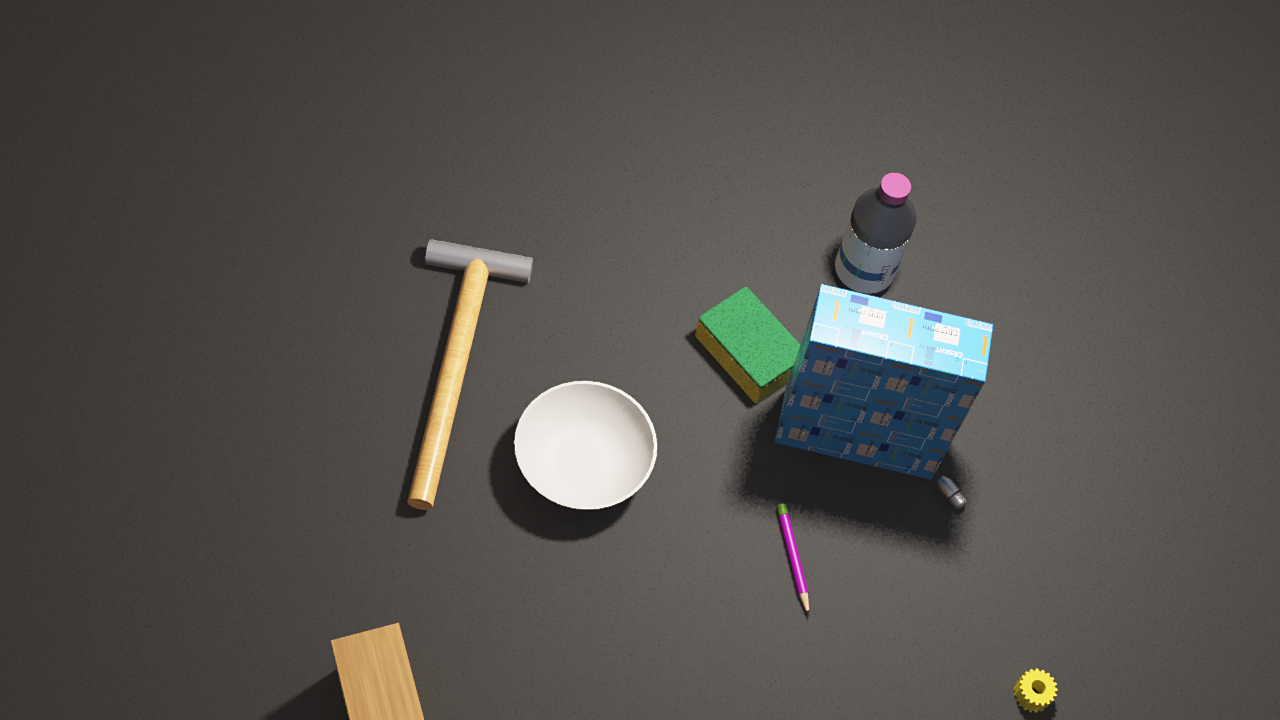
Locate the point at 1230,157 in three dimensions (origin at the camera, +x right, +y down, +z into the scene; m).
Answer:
(0.680, -0.233, 2.008)

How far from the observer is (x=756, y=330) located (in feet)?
5.89

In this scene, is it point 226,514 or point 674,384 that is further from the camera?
point 674,384

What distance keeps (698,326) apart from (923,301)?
0.838 ft

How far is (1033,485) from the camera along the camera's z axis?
1.78 meters

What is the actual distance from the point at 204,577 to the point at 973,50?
41.92 inches

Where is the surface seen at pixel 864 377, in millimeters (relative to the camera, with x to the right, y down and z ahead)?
(210, 16, 1628)

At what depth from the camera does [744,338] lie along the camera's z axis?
70.41 inches

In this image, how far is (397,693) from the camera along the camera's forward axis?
1.54 meters

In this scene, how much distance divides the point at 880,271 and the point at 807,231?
0.12 metres

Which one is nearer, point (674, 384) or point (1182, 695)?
point (1182, 695)

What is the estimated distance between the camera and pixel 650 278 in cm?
186.0

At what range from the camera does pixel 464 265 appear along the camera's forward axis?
5.989 ft

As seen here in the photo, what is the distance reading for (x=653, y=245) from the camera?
1881 millimetres

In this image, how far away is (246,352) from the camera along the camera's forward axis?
1775mm

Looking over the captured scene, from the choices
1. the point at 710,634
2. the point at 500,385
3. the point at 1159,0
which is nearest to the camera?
the point at 710,634

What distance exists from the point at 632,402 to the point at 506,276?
0.21 metres

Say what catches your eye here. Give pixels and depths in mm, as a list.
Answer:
- gear (1040, 685): 1662 mm
- plug (950, 492): 1749 mm
